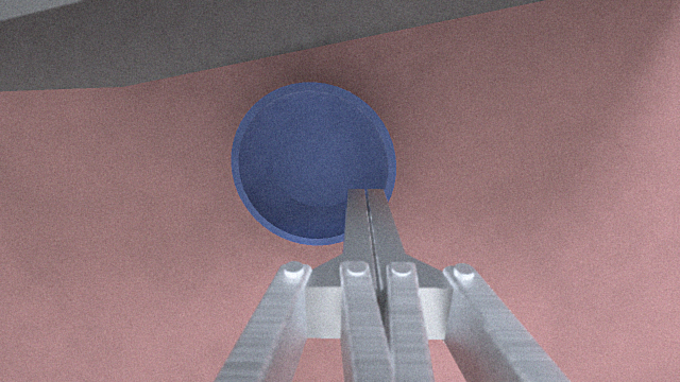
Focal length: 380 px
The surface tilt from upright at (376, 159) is 39 degrees.
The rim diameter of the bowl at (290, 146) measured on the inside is 7.4 cm.
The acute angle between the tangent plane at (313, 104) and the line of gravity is 43 degrees.
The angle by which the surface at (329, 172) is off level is 0 degrees.
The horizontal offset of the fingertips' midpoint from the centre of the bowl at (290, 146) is 2.8 cm.
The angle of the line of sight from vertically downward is 18 degrees.
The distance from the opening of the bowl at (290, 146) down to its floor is 2.0 cm.
